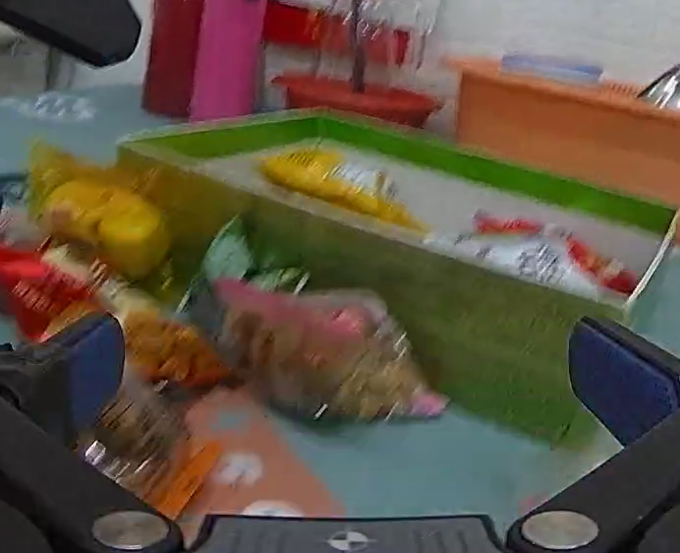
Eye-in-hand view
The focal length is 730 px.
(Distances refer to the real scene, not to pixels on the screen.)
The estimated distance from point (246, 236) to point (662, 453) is 27 cm.
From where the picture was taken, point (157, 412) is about 22 cm away.
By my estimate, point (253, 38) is 68 cm from the camera.
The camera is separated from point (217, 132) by 44 cm.
